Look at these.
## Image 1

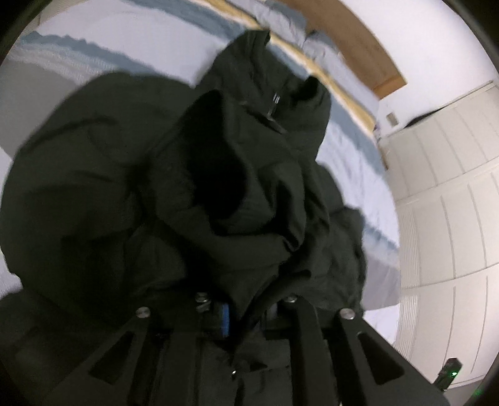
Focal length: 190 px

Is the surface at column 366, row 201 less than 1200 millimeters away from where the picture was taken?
Yes.
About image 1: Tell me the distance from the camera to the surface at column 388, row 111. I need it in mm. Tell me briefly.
Roughly 1215 millimeters from the viewpoint.
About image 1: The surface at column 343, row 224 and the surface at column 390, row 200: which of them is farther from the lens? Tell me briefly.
My answer is the surface at column 390, row 200.
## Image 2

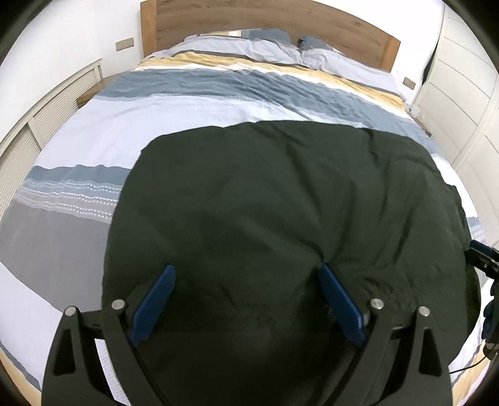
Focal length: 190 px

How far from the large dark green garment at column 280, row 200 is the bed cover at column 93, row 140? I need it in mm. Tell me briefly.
About 470 millimeters.
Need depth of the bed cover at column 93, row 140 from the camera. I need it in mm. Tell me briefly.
Maybe 328 millimeters.
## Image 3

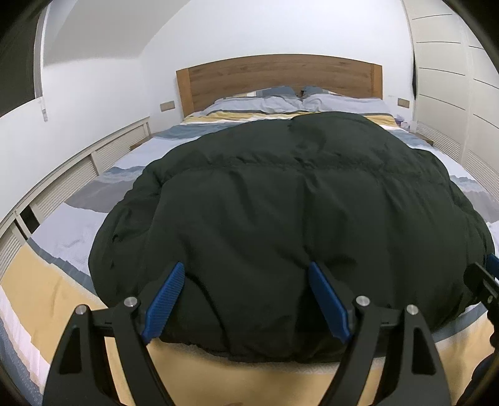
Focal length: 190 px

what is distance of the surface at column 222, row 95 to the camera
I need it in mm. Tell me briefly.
Depth: 1451 millimeters.
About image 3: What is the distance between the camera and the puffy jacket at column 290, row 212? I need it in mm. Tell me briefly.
Roughly 121 millimeters.
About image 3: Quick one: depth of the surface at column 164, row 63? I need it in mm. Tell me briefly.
Depth: 1296 millimeters.
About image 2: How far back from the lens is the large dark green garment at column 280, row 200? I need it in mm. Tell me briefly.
Close to 125 millimeters.
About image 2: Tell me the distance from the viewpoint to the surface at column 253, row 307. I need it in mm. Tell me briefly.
It's 94 millimeters away.
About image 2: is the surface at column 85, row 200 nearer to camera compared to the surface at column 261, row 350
No.
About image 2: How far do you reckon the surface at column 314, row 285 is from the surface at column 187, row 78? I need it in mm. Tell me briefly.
My estimate is 752 millimeters.
